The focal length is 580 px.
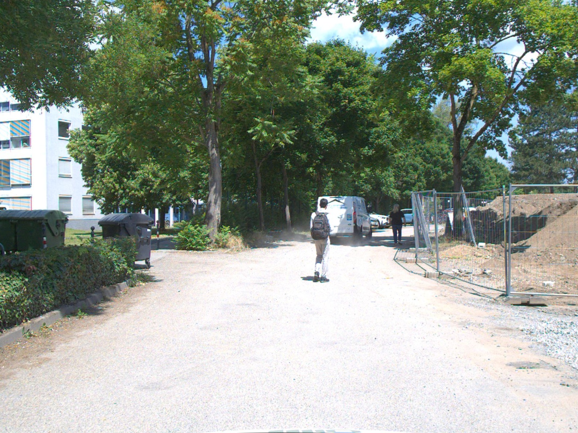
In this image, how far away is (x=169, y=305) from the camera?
9589mm

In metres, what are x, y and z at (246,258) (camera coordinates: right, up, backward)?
(-1.37, -1.29, -18.61)

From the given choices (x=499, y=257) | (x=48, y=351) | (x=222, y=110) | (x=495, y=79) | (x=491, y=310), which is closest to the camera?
(x=48, y=351)

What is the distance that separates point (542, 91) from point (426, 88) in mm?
4122

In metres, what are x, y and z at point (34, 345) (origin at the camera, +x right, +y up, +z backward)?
(-2.86, -1.38, -6.54)

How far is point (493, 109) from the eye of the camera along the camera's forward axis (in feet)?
75.1

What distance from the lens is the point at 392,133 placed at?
112 ft

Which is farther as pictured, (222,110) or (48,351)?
(222,110)

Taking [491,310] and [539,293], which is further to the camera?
[539,293]

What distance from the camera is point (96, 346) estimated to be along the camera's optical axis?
656 cm

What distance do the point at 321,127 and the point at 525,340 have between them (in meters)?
24.4

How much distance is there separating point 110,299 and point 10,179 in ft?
146

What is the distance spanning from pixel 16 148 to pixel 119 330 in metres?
47.9

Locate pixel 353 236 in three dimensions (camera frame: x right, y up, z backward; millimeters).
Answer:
(2748, -799, -24752)

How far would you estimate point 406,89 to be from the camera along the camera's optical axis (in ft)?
70.3

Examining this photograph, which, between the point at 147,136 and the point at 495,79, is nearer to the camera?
the point at 495,79

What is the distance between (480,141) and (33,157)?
3780 centimetres

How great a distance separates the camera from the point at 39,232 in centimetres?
1711

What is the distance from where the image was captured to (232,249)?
20.8 m

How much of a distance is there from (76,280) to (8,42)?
375 centimetres

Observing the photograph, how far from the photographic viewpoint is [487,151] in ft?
82.3

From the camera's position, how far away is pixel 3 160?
1956 inches

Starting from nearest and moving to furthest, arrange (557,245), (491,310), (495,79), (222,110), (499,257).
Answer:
(491,310), (499,257), (495,79), (557,245), (222,110)
